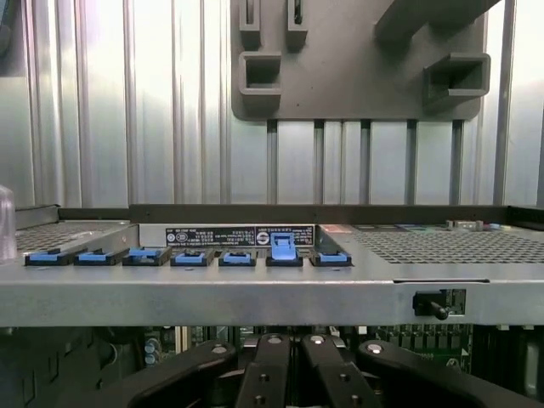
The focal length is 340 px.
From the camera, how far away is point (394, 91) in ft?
0.91

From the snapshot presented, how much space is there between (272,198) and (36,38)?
0.24 meters

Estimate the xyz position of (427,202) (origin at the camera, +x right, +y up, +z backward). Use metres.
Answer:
(0.135, 0.004, -0.289)

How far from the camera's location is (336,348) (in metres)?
0.10

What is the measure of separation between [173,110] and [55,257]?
17.4 cm

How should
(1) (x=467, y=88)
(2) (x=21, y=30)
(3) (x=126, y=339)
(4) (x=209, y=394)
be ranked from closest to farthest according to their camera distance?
(4) (x=209, y=394), (3) (x=126, y=339), (1) (x=467, y=88), (2) (x=21, y=30)

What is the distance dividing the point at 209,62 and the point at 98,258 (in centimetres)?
19.8

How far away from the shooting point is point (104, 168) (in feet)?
0.93

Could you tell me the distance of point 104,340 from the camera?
0.21 m

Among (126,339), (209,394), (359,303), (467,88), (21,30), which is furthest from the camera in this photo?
(21,30)

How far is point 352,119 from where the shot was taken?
10.99 inches

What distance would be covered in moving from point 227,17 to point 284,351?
0.875 ft

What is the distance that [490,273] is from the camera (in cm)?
13.0

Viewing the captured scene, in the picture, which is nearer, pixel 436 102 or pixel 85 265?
pixel 85 265

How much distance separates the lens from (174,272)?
0.13m

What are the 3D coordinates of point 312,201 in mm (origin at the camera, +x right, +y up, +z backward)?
(35, 5, -287)

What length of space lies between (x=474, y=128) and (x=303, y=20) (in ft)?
0.56

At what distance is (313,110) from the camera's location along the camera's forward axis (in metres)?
0.28

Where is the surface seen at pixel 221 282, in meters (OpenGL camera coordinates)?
(-0.018, -0.027, -0.120)

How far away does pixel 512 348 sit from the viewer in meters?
0.28

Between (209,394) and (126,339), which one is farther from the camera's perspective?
(126,339)

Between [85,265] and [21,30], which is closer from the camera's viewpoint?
[85,265]

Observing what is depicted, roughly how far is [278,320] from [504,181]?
270mm
